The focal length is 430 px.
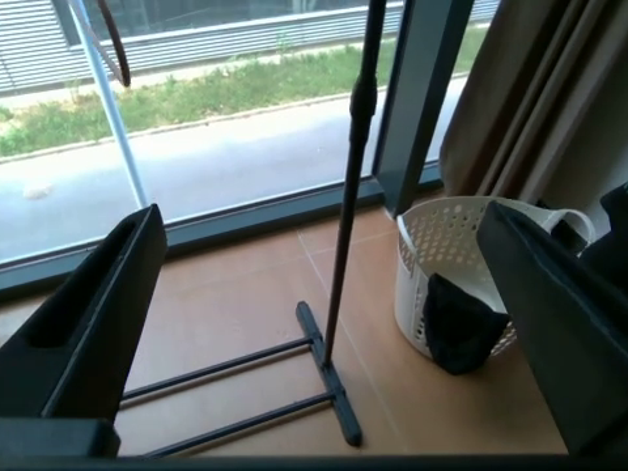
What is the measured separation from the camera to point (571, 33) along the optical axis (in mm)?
1114

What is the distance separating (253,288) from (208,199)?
1.343 feet

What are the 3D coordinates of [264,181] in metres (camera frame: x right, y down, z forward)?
(-0.185, -0.204, 1.602)

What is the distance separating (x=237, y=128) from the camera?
1384mm

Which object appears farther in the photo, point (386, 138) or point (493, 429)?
point (386, 138)

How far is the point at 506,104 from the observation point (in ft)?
4.151

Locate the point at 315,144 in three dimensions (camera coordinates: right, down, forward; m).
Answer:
(0.006, -0.331, 1.561)

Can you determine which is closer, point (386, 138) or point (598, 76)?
point (598, 76)

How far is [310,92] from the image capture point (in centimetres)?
138.5

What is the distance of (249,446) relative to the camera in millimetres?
1068

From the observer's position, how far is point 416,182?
59.08 inches

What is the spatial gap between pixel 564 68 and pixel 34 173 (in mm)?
1512

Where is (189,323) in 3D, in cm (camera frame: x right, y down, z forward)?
(-38.1, 26.9, 128.6)

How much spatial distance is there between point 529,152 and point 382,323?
0.690 meters

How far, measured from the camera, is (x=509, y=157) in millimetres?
1349

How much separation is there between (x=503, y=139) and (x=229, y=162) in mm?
891

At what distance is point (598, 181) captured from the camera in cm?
131.2

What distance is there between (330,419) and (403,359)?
0.899 feet

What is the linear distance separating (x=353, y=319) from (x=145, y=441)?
66.0cm

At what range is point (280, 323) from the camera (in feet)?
4.249
